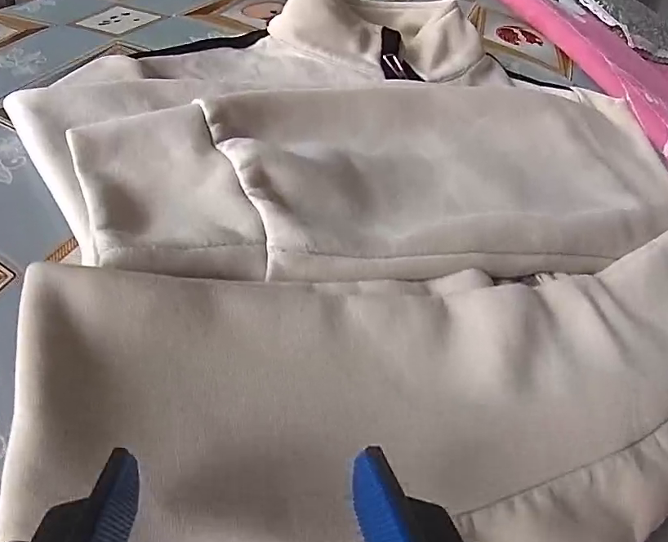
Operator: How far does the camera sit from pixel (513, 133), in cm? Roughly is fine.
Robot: 33 cm
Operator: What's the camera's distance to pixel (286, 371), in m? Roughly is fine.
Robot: 0.15 m
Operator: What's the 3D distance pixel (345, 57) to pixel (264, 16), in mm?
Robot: 129 mm
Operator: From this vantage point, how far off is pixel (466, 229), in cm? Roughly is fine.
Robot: 23 cm
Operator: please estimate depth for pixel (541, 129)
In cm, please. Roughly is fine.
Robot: 34 cm
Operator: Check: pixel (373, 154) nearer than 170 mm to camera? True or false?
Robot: False
